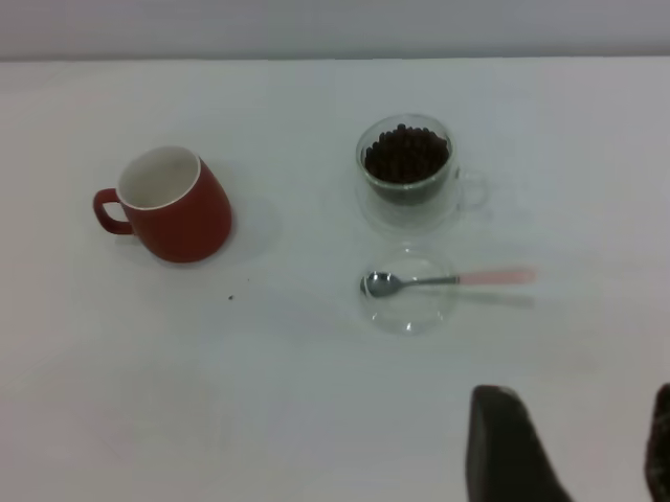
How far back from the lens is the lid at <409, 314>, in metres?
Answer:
~0.552 metres.
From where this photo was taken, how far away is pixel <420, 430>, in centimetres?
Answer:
~49.6 centimetres.
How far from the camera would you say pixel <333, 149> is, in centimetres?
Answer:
~67.7 centimetres.
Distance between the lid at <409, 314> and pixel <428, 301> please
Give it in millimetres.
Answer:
~20 millimetres.
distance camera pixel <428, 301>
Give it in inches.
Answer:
~21.9 inches.
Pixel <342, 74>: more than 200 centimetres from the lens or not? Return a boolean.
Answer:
False
